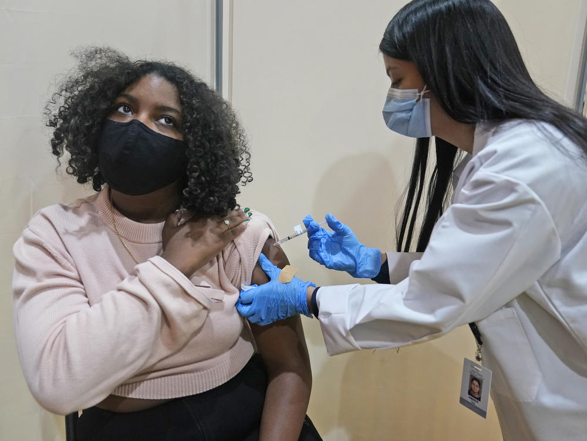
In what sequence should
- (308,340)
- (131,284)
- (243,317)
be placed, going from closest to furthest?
(131,284), (243,317), (308,340)

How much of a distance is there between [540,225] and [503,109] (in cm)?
30

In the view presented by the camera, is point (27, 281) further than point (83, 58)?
No

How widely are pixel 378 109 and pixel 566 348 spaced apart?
1089 millimetres

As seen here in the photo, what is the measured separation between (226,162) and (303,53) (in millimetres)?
692

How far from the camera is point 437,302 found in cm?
115

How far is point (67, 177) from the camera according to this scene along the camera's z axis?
1660 millimetres

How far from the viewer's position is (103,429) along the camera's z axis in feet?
4.22

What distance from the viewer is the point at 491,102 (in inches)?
47.1

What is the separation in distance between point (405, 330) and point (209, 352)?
510mm

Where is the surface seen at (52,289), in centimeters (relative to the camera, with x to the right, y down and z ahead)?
(-55, 16, 117)

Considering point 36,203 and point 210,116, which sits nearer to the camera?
point 210,116

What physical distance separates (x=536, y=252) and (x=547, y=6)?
4.64 ft

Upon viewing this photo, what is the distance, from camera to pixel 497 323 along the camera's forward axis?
3.97ft

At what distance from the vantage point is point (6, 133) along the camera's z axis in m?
1.55

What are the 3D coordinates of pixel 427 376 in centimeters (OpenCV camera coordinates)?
(57, 66, 219)

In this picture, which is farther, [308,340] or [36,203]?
[308,340]

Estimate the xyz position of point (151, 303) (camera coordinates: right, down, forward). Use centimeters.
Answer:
(-32, 19, 115)

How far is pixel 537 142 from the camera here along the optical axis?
1112mm

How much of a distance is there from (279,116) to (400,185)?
559mm

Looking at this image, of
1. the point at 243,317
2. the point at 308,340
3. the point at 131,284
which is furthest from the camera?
the point at 308,340

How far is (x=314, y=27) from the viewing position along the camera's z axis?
1846 millimetres

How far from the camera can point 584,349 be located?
1.15 m
